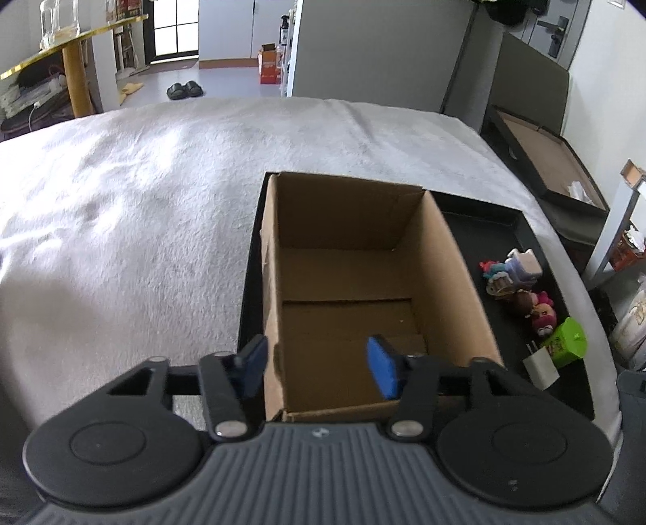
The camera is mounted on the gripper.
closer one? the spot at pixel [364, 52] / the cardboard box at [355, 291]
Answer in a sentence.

Weighing the spot at pixel [364, 52] against the cardboard box at [355, 291] for camera distance, the nearer is the cardboard box at [355, 291].

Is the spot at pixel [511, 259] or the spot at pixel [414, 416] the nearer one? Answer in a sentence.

Of the spot at pixel [414, 416] and the spot at pixel [511, 259], the one nearer the lens is the spot at pixel [414, 416].

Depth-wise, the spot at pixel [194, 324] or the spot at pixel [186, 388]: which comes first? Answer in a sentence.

From the camera's viewpoint, the closer of the spot at pixel [194, 324] and the spot at pixel [186, 388] is the spot at pixel [186, 388].

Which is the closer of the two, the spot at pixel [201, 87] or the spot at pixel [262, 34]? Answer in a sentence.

Comparing the spot at pixel [201, 87] and the spot at pixel [262, 34], the smaller distance from the camera belongs to the spot at pixel [201, 87].

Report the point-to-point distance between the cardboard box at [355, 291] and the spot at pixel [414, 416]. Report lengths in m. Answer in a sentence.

The cardboard box at [355, 291] and the spot at pixel [414, 416] are 0.238 meters apart.

